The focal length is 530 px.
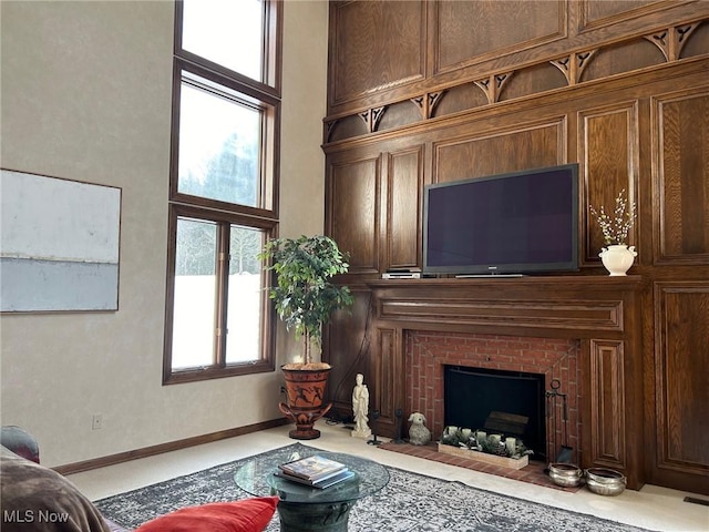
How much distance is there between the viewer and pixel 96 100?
3.91m

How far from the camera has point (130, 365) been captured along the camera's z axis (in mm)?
4043

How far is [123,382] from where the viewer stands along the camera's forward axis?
157 inches

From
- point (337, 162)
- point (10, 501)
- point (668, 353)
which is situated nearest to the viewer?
point (10, 501)

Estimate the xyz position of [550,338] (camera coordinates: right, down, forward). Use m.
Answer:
(1.46, 0.54, 3.96)

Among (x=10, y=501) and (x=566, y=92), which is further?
(x=566, y=92)

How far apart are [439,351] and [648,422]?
1.65 m

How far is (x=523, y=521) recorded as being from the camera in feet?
9.54

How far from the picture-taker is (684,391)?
349 cm

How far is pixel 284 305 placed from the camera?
15.5 feet

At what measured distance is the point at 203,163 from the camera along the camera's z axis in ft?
15.5

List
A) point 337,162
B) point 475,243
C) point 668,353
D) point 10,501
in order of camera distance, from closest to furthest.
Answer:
point 10,501 → point 668,353 → point 475,243 → point 337,162

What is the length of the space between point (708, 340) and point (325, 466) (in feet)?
8.83

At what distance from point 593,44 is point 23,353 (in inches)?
181

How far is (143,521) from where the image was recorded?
288cm

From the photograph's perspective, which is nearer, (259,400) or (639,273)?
(639,273)

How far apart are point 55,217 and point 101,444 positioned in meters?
1.66

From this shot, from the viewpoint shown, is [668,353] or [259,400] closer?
[668,353]

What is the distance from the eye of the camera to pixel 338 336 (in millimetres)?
5449

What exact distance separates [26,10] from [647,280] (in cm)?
458

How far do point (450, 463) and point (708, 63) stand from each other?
328 cm

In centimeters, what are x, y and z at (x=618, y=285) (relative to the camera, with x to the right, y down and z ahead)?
(175, 13, 351)

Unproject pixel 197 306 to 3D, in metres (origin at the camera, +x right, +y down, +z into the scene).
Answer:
(-1.37, 0.35, 4.63)
